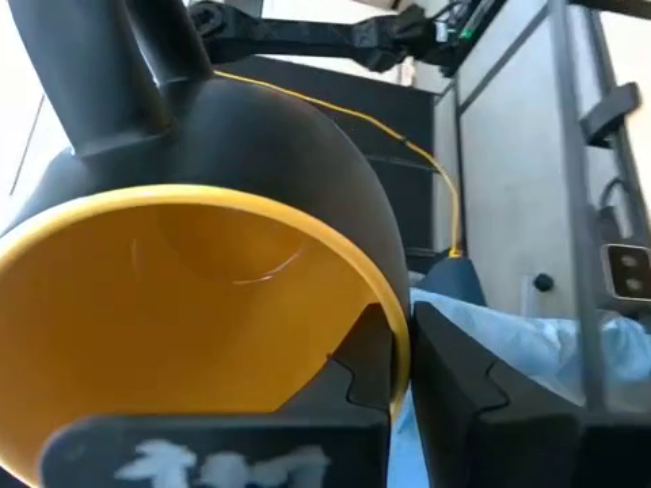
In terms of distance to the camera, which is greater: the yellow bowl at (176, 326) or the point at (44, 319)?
The yellow bowl at (176, 326).
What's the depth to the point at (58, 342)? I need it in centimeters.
Around 12cm.
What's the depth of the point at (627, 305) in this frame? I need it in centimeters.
Around 30cm.
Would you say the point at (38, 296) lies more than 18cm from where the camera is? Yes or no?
No.
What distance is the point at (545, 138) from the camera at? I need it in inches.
Around 63in.
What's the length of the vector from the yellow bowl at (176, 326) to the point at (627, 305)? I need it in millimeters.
Around 310mm.
